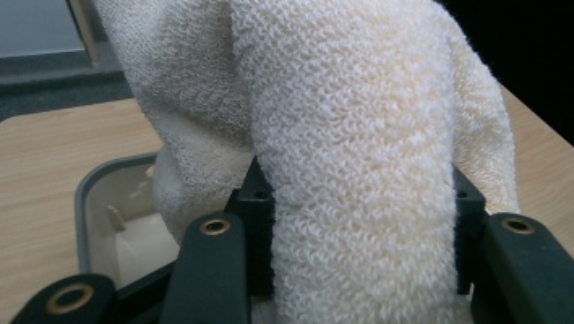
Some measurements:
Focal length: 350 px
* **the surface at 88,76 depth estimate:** 138.4 centimetres
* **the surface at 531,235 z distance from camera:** 6.7 centimetres
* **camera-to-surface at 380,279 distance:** 6.7 centimetres
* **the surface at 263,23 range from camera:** 7.5 centimetres
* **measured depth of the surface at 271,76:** 7.7 centimetres
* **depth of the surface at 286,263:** 7.4 centimetres
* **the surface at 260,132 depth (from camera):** 8.1 centimetres
